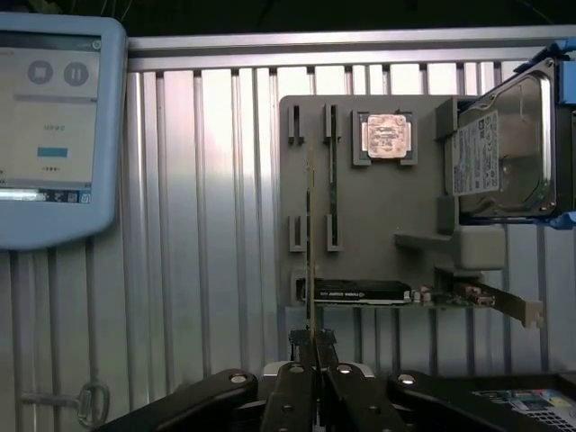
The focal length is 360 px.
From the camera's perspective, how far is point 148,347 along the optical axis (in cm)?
36.5

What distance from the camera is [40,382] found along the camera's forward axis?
365mm

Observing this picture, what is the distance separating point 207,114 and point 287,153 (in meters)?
0.093

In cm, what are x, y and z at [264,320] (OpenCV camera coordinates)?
(-2.4, 10.4, 36.7)

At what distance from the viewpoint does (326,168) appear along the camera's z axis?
1.184 ft

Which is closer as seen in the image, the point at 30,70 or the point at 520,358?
the point at 30,70

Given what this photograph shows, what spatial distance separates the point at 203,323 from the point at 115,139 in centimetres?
20.2

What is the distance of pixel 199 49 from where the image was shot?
14.50 inches

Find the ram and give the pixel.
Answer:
(310, 226)

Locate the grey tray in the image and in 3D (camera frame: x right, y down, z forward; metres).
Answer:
[361, 207], at (0.075, -0.013, 0.360)

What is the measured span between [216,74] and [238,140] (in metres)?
0.074

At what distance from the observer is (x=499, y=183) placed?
10.40 inches

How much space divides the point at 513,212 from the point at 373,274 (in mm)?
143

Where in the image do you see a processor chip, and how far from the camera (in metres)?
[388,135], 0.348 metres

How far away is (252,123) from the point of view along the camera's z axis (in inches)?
14.52

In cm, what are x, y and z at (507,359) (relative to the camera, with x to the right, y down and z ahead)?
(23.1, 14.6, 36.8)

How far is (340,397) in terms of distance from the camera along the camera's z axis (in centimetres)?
8.9

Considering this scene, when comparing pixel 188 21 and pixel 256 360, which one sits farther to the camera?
pixel 188 21

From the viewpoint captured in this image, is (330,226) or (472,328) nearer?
(330,226)

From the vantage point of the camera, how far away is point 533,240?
370mm
